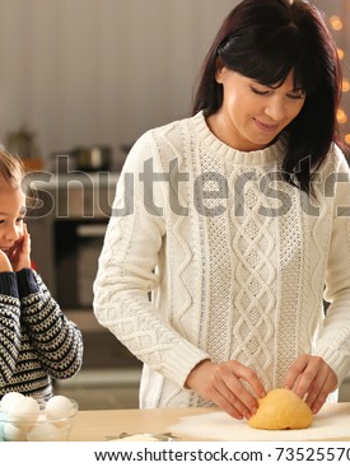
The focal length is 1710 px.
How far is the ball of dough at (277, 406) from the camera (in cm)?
250.8
